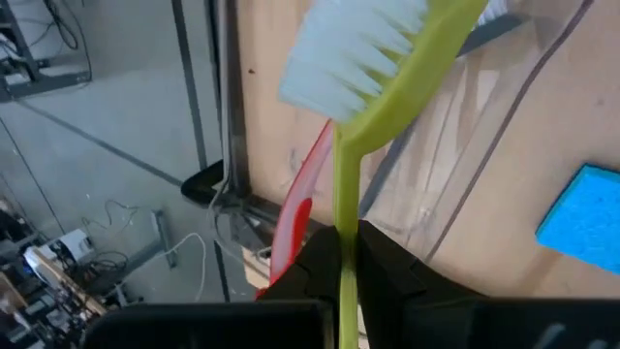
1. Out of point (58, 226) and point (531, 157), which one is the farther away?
point (58, 226)
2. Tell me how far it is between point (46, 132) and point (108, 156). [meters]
0.98 m
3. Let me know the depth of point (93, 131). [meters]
2.50 m
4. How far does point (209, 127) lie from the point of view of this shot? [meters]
1.73 m
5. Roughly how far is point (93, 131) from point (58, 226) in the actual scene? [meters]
2.77 m
